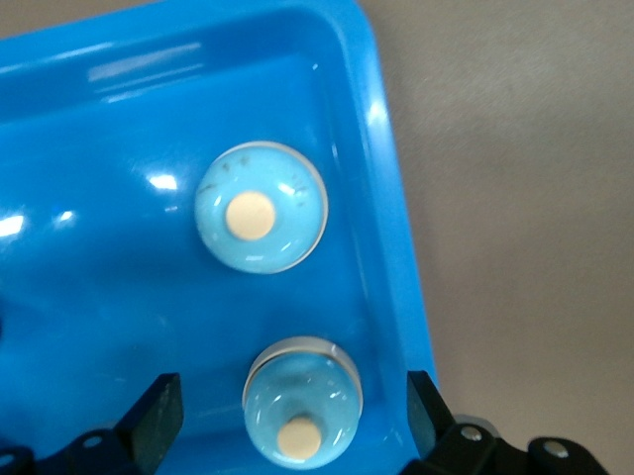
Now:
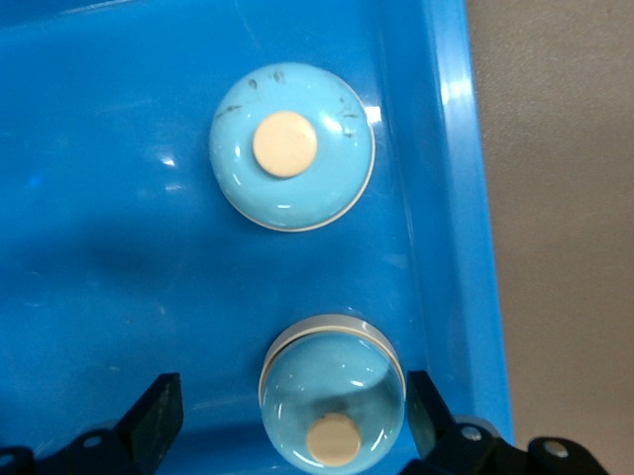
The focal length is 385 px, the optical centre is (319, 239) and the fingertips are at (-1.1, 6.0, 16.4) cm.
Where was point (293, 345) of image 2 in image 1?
[270, 363]
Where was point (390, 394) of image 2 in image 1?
[346, 401]
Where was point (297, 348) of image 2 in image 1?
[273, 365]
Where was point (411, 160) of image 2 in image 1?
[357, 212]
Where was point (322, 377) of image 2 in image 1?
[292, 388]
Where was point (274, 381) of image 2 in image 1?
[255, 392]
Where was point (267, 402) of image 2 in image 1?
[249, 409]
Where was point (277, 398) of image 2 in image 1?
[257, 406]
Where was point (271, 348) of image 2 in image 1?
[253, 365]
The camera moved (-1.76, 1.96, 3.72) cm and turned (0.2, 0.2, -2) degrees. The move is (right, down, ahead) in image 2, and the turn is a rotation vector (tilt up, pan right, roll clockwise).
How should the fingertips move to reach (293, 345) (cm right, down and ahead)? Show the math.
In image 1: (270, 363)
Lens distortion: small
Corrected for the turn = (270, 363) rotated by (-0.2, -0.2, 2) degrees = (264, 363)
Disparity in x = 264 - 293 = -29 px
Pixels from centre = 264 - 319 = -55 px
Depth = (focal length × move right - pixels from centre × move ahead) / disparity = (385 × (-1.76) - (-55) × 3.72) / (-29) = (-677.6 - (-204.6)) / (-29) = -473 / (-29) = 16.3 cm
Right of the camera = (x - centre x) × depth / focal length = (293 - 319) × 16.3 / 385 = -1.1 cm
Down from the camera = (y - centre y) × depth / focal length = (345 - 239) × 16.3 / 385 = 4.5 cm
Offset = (right, down, depth) - fingertips = (-1.1, 4.5, 16.3) - (-1.1, 6.0, 16.4) = (0.0, -1.5, -0.1) cm
Between the fingers? maybe
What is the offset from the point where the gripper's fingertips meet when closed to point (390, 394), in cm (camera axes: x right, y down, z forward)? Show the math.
In image 1: (346, 401)
Lens distortion: small
Corrected for the turn = (346, 401) rotated by (-0.2, -0.2, 2) degrees = (339, 403)
Disparity in x = 339 - 390 = -51 px
Pixels from centre = 339 - 319 = 20 px
Depth = (focal length × move right - pixels from centre × move ahead) / disparity = (385 × (-1.76) - 20 × 3.72) / (-51) = (-677.6 - 74.4) / (-51) = -752 / (-51) = 14.7 cm
Right of the camera = (x - centre x) × depth / focal length = (390 - 319) × 14.7 / 385 = 2.7 cm
Down from the camera = (y - centre y) × depth / focal length = (394 - 239) × 14.7 / 385 = 5.9 cm
Offset = (right, down, depth) - fingertips = (2.7, 5.9, 14.7) - (-1.1, 6.0, 16.4) = (3.8, -0.1, -1.7) cm
Between the fingers? maybe
